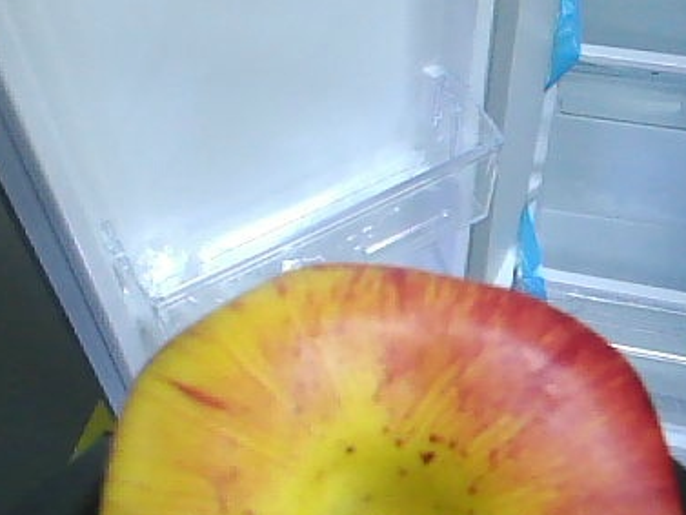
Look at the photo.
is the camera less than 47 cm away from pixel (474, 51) no
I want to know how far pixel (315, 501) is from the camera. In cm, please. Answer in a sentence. Measured from the camera, pixel (315, 501) is 8.9 cm away.
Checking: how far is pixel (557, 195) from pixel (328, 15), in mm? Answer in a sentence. The straight-line distance between pixel (557, 195) and pixel (328, 15) is 897 mm.
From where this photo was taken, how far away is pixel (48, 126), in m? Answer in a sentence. Relative to the camera, pixel (48, 126) sits at a depth of 0.486 m.
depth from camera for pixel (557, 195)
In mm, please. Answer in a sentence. Pixel (557, 195) has a depth from the camera of 1407 mm.
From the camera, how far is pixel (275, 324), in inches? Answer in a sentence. Pixel (275, 324) has a depth from the camera of 3.8 in.
